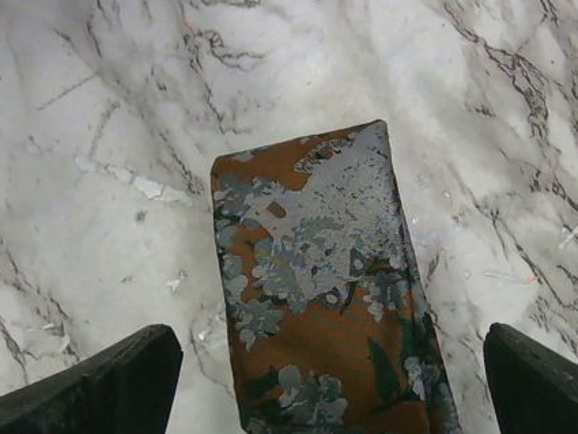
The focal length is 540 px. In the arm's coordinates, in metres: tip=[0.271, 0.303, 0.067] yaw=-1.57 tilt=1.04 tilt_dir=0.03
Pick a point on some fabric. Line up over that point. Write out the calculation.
Fabric: pixel (342, 388)
Spot straight below the gripper: (328, 339)
Error right in the picture ≈ 0.003 m
Error up in the picture ≈ -0.014 m
Picture right, in the arm's axes = (cos(yaw), sin(yaw)) = (cos(-1.57), sin(-1.57)) = (0.001, -1.000)
Picture up, in the arm's axes = (-sin(yaw), cos(yaw)) = (1.000, 0.001)
Move = error right · picture right + error up · picture up = 0.003 · (0.001, -1.000) + (-0.014) · (1.000, 0.001) = (-0.014, -0.003) m
Goal = tip + move = (0.271, 0.303) + (-0.014, -0.003) = (0.257, 0.300) m
Length of the move = √((-0.014)² + (-0.003)²) = 0.014 m
Lined up before the move (within 0.02 m)? 0.014 < 0.02, so yes
